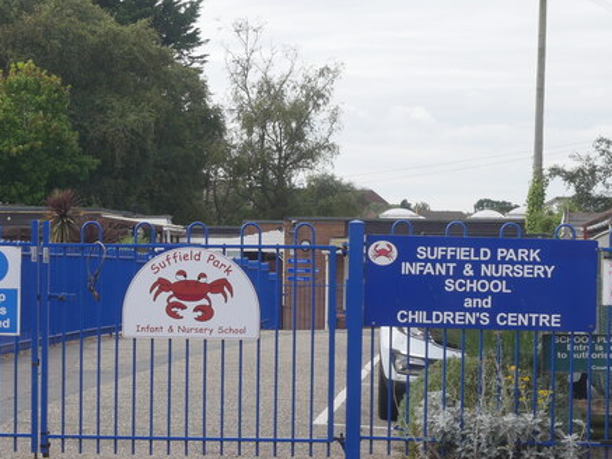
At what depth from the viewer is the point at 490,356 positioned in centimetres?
1238

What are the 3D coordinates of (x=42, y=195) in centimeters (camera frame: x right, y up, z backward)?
(-1035, 137, -5574)

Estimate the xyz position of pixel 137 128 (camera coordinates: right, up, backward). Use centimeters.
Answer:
(-700, 424, -5946)

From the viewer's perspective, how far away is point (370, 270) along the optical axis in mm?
11471

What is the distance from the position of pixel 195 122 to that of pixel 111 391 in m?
47.7

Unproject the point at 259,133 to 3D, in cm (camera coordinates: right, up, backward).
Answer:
(-228, 470, -7046)

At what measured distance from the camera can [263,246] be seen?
406 inches

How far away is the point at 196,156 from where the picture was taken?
64.5 m

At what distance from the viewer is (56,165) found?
55.7 meters

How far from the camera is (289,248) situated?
10.7 meters

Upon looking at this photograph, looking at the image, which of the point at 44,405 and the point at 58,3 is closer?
the point at 44,405

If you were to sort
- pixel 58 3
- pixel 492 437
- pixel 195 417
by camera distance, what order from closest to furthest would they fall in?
pixel 492 437, pixel 195 417, pixel 58 3

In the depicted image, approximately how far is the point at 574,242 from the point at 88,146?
1966 inches

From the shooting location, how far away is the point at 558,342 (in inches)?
469

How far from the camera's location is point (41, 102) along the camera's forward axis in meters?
54.4

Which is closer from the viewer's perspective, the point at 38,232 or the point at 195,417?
the point at 38,232

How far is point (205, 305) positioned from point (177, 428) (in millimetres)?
3113

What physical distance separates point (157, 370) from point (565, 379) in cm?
959

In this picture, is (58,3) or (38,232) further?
(58,3)

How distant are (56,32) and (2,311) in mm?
47816

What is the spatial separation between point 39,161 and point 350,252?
44945 millimetres

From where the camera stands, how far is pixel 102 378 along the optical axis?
19.8 meters

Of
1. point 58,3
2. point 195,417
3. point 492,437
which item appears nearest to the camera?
point 492,437
